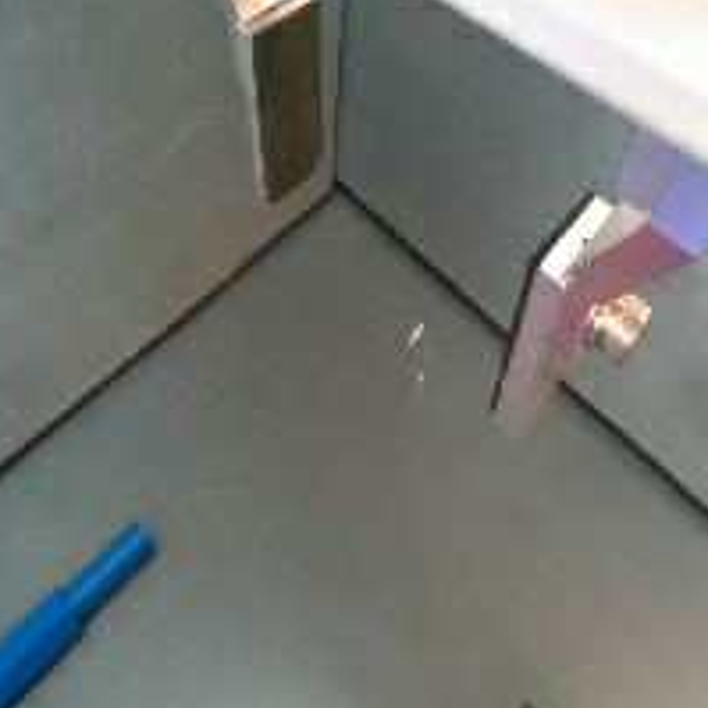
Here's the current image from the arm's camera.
The spot at (193, 613) and the spot at (681, 101) differ in depth, and the closer of them is the spot at (681, 101).
The distance from the camera to the spot at (314, 215) is 434 mm.
Looking at the spot at (12, 425) and the spot at (457, 119), what sits nearer the lens is the spot at (12, 425).
Relative to the camera, the spot at (336, 581) sits at a depth of 295 mm.
The spot at (510, 304) sits 369 mm from the camera.
A string stretched from the spot at (510, 304) to the spot at (681, 101) would measure 313 mm.
The distance from the spot at (193, 613) to the spot at (457, 119) is 292 mm.
